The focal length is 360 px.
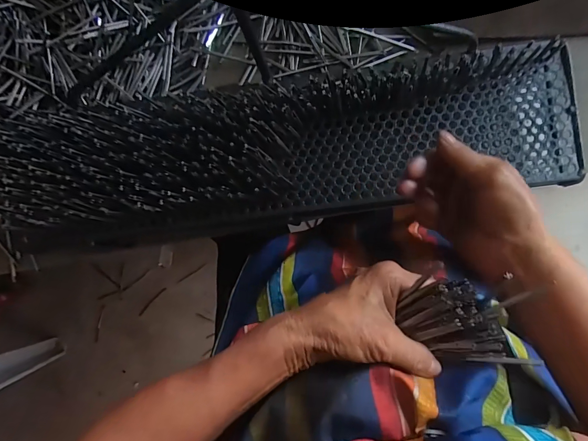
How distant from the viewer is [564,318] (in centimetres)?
24.3

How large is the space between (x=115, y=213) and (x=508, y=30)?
50.1 centimetres

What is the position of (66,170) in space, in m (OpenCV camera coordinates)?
(-0.218, -0.048, 0.366)

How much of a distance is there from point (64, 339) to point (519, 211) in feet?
3.707

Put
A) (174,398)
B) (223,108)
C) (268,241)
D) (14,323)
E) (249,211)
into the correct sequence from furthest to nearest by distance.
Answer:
(14,323), (268,241), (249,211), (223,108), (174,398)

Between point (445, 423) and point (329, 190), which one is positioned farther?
point (329, 190)

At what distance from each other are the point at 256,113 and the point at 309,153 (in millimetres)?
70

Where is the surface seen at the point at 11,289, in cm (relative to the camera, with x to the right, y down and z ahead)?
(-70.3, 17.2, 96.2)

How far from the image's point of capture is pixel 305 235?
1.740 ft

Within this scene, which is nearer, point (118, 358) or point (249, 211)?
point (249, 211)

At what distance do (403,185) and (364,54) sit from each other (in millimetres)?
246

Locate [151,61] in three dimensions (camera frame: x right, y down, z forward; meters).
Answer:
(-0.184, -0.207, 0.486)

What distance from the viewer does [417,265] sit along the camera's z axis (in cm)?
44.1

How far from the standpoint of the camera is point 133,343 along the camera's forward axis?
0.989m

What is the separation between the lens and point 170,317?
3.314 feet

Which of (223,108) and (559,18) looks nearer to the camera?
(223,108)

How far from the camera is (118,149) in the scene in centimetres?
36.4

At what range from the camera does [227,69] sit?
48.8 cm

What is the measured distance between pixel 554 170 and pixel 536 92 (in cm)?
8.3

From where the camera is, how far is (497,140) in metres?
0.360

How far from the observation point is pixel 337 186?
1.240 feet

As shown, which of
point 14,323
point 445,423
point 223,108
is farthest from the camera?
point 14,323

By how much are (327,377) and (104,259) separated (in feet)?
3.051
